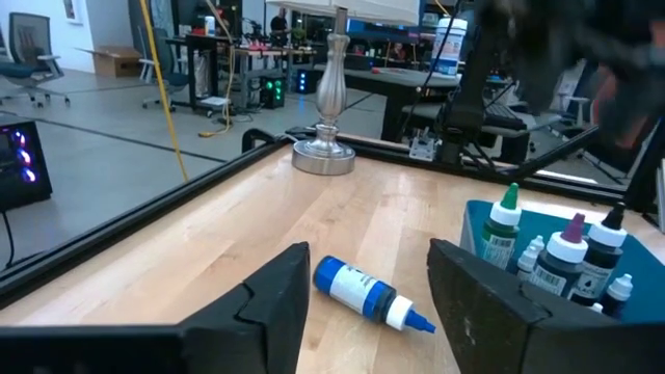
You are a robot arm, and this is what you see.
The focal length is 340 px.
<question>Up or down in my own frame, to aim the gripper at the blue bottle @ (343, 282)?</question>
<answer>To aim directly at the blue bottle @ (343, 282), the end effector must shift, in its own frame, down.</answer>
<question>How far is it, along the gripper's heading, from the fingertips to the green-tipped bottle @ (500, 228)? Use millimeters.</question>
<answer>200 millimeters ahead.</answer>
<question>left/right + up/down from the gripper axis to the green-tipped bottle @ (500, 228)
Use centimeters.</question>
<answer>In the gripper frame, pointing the fingers straight at the green-tipped bottle @ (500, 228) calls for a shift of 15.1 centimeters to the right and 9.1 centimeters down.</answer>
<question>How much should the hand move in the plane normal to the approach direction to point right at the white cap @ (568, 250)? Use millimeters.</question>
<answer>To center the white cap @ (568, 250) on the tool axis, the gripper moves 183 millimeters to the right and 86 millimeters down.</answer>
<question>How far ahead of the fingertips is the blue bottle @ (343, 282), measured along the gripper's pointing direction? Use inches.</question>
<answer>That'd be 6.5 inches.</answer>
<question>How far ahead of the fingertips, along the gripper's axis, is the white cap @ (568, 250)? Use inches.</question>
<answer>Still 5.8 inches.</answer>
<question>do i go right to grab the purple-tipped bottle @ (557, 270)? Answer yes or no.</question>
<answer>yes</answer>
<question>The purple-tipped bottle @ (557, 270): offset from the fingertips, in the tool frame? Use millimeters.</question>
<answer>The hand-frame displacement from the fingertips to the purple-tipped bottle @ (557, 270) is 180 millimeters to the right, 107 millimeters down and 150 millimeters forward.</answer>
